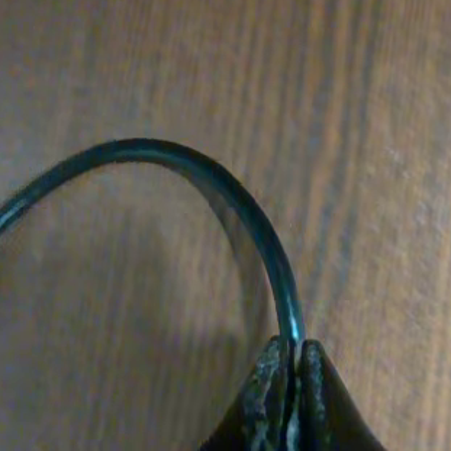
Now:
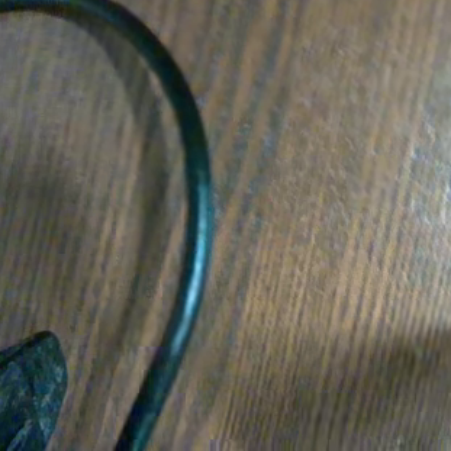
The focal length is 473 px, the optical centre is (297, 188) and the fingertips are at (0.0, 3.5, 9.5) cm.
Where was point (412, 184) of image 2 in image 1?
out of view
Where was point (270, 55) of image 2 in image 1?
[337, 184]
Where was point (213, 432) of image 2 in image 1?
out of view
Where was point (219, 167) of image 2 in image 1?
[300, 297]
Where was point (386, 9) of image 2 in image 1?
[447, 129]
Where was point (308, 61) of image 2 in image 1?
[373, 187]
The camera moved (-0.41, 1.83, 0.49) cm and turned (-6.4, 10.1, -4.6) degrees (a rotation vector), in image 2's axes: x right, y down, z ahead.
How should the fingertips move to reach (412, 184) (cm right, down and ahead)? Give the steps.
Same point in image 1: out of view, so can't triangulate
Estimated depth ≈ 11.5 cm
Right of the camera = (x - centre x) * depth / focal length = (412 - 297) * 11.5 / 473 = 2.8 cm
Down from the camera = (y - centre y) * depth / focal length = (184 - 188) * 11.5 / 473 = -0.1 cm
From the fingertips = (right, down, depth) - fingertips = (2.8, -0.1, 11.5) - (0.0, 3.5, 9.5) = (2.8, -3.6, 2.0) cm
Between the fingers? no
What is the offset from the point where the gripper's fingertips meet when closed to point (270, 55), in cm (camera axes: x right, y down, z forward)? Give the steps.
Same point in image 1: (337, 184)
Lens distortion: small
Without the rotation = (337, 184) rotated by (6.4, -10.1, 4.6) degrees = (256, 131)
Disparity in y = 131 - 55 = 76 px
Pixels from centre = 131 - 188 = -57 px
Depth = (focal length * move down - pixels from centre * move ahead) / disparity = (473 * 1.83 - (-57) * 0.49) / 76 = (865.59 - (-27.93)) / 76 = 893.52 / 76 = 11.8 cm
Right of the camera = (x - centre x) * depth / focal length = (270 - 297) * 11.8 / 473 = -0.7 cm
Down from the camera = (y - centre y) * depth / focal length = (55 - 188) * 11.8 / 473 = -3.3 cm
From the fingertips = (right, down, depth) - fingertips = (-0.7, -3.3, 11.8) - (0.0, 3.5, 9.5) = (-0.7, -6.8, 2.3) cm
Between the fingers? no
